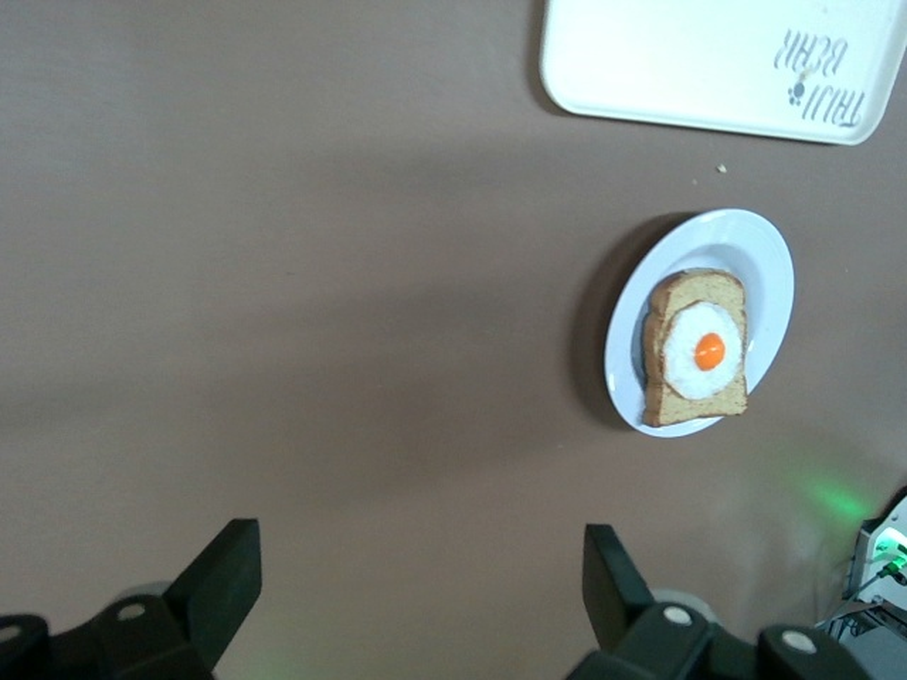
Do you know how far the fingertips are from the bread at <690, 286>? Tell me briefly.
Answer: Straight-line range from the fingertips to the bread: 40.8 cm.
What is the remaining forward travel for the fingers to reach the plate at <739, 241>? Answer in a sentence.
Answer: The forward distance from the fingertips along the tool axis to the plate at <739, 241> is 33.2 cm.
teleop check: sideways distance from claw to the plate at <739, 241>? Answer in a sentence.
Answer: Lining my fingers up with the plate at <739, 241> takes a sideways move of 25.9 cm right.
Up or down, in the image from the gripper's camera, to point the fingers at the plate at <739, 241>? Answer in a sentence.
Answer: For the fingers to point right at the plate at <739, 241>, the wrist-cam view says move up.
